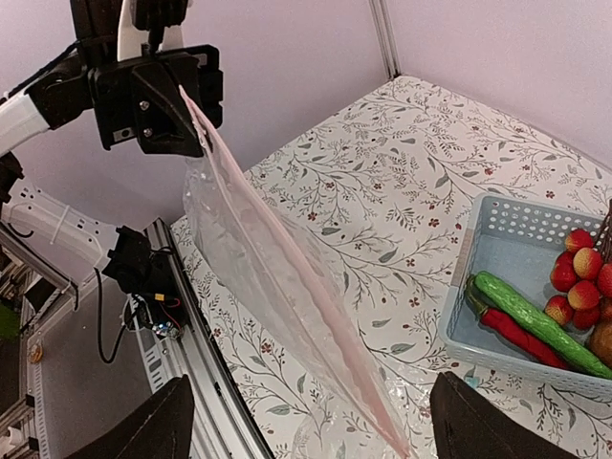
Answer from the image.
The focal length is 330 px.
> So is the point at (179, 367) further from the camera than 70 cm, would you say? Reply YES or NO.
NO.
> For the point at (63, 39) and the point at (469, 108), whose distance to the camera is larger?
point at (469, 108)
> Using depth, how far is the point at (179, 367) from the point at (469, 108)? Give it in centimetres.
75.2
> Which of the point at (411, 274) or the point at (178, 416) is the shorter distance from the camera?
point at (178, 416)
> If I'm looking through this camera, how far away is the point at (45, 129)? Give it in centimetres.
25.4
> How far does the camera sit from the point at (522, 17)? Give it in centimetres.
40.8
